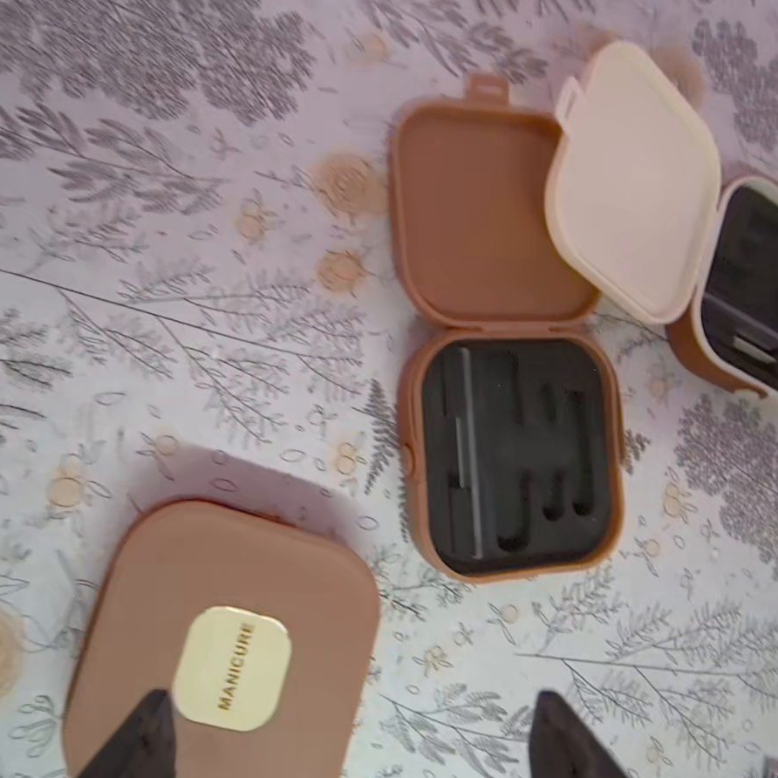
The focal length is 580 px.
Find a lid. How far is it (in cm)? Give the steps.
Position in the image: (638, 167)
Opposite edges: (620, 305), (648, 56)
Size in the image = √((648 - 620)² + (305 - 56)²) = 251 px
True size ≈ 11.8 cm
Distance = focal length × true size / size in the image = 580 × 11.8 / 251 = 27.3 cm
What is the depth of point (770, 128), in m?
0.342
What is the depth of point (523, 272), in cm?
28.7
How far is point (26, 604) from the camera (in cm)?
22.2
